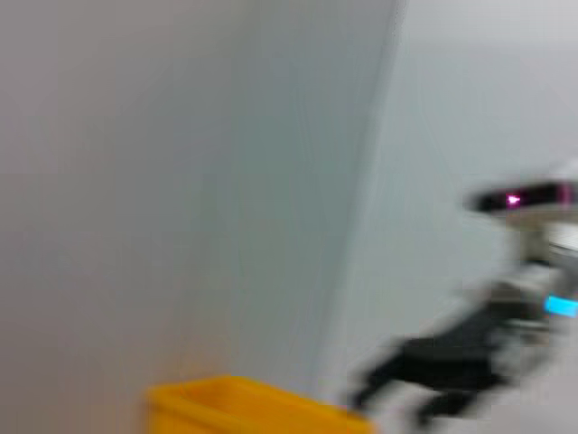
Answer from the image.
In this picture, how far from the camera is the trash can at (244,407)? Approximately 62.9cm
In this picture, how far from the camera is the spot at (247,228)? Approximately 66.3cm
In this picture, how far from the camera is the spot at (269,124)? Approximately 66.8cm
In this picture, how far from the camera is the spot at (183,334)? Approximately 58.9cm
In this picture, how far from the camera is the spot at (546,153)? Approximately 81.7cm
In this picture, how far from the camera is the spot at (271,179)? Approximately 69.3cm
